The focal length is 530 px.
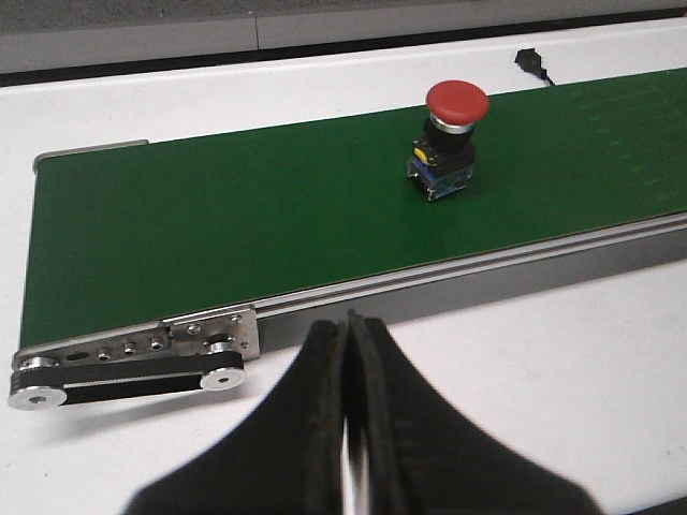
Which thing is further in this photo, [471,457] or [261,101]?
[261,101]

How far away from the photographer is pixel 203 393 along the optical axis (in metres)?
0.354

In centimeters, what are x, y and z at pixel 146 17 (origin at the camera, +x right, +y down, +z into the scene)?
(-18.8, -20.8, 50.9)

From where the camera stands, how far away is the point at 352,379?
0.348 feet

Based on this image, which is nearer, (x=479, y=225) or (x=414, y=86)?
(x=479, y=225)

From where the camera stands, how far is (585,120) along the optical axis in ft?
1.433

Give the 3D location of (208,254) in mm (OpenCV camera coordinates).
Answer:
(-86, 12, 336)

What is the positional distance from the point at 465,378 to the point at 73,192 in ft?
0.981

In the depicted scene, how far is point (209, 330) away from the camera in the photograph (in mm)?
319

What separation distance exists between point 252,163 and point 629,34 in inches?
20.26

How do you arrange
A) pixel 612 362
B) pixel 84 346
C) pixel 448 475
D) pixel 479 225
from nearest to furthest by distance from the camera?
pixel 448 475, pixel 84 346, pixel 479 225, pixel 612 362

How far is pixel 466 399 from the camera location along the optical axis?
14.46 inches

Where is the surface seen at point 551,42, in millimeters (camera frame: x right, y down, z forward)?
(241, -225, 621)

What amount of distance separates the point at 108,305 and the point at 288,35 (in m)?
0.370

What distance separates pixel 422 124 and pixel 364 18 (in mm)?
213

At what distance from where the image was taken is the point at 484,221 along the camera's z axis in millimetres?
364

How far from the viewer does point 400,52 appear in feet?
1.968

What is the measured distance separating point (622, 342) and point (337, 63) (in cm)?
39.0

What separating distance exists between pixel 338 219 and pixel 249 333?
0.311 feet

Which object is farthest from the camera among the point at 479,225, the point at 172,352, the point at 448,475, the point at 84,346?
the point at 479,225

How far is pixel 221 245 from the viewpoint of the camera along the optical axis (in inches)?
13.43

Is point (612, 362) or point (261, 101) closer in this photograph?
point (612, 362)

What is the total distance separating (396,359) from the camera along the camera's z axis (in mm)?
93
